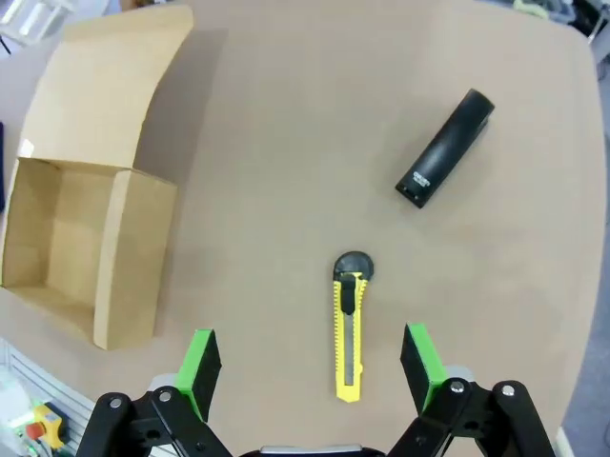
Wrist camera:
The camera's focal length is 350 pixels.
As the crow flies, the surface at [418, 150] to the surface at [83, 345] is 48.9 centimetres.
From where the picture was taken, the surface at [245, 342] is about 34.8 centimetres away.
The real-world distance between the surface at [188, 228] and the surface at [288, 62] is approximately 21.8 centimetres.
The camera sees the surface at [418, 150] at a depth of 32.3 centimetres.
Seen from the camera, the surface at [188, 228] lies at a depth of 37.0 centimetres.
